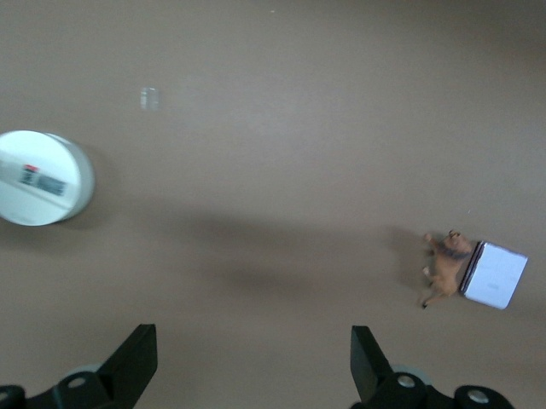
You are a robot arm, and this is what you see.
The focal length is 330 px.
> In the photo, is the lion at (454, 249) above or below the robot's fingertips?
In the photo, the lion at (454, 249) is above the robot's fingertips.
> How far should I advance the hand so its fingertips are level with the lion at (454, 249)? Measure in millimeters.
252mm or so.
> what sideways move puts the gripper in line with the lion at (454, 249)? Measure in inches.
9.3in to the right.
